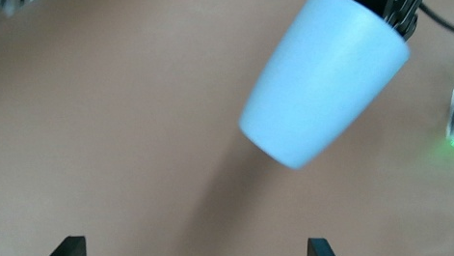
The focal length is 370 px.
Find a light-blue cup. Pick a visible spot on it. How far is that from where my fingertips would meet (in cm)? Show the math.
Where the fingertips would meet: at (198, 244), depth ≈ 16.4 cm
Light-blue cup: at (339, 54), depth ≈ 23.9 cm
Forward = object depth − fingertip depth = 23.9 − 16.4 = 7.5 cm
Right of the fingertips ≈ 8.6 cm
Down from the fingertips ≈ -9.3 cm
Distance = √(forward² + right² + down²) = √(7.5² + 8.6² + (-9.3)²) = 14.7 cm
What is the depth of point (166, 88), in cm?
64.9
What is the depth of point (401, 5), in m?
0.29
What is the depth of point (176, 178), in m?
0.59
